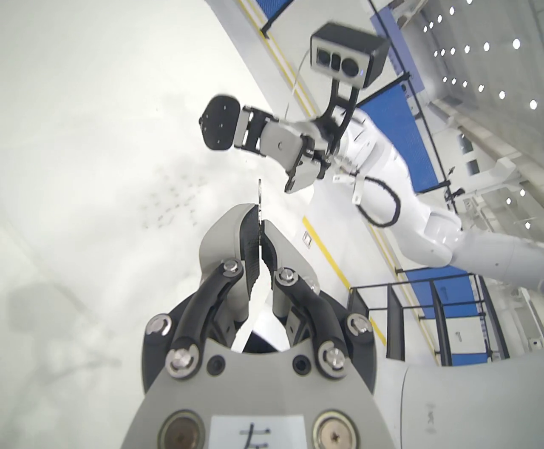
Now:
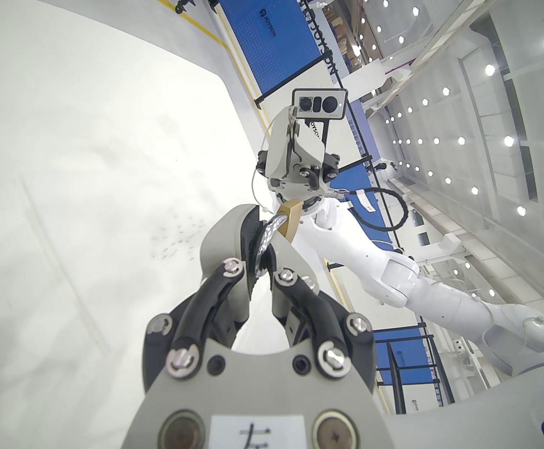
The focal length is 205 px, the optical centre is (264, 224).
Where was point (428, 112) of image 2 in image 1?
[474, 11]
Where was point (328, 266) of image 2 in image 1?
[363, 209]
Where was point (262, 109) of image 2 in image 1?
[270, 38]
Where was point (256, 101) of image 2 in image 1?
[262, 30]
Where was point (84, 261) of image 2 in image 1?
[63, 245]
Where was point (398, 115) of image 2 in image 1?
[438, 18]
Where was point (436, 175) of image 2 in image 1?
[488, 89]
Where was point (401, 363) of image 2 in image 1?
[445, 300]
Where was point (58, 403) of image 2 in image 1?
[68, 392]
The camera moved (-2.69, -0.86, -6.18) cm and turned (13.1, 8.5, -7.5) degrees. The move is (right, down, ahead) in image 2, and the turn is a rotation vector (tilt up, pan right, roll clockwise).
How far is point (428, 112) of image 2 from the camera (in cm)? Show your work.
In image 1: (474, 11)
Lens distortion: too large to triangulate
Depth ≈ 487.7 cm
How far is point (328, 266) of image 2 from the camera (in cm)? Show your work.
In image 1: (363, 209)
Lens distortion: small
With the camera's turn undone = (363, 209) rotated by (-13.1, -8.5, 7.5) degrees = (327, 266)
Disparity in x = 327 − 328 = -1 px, too small to triangulate
Depth ≈ 359.5 cm
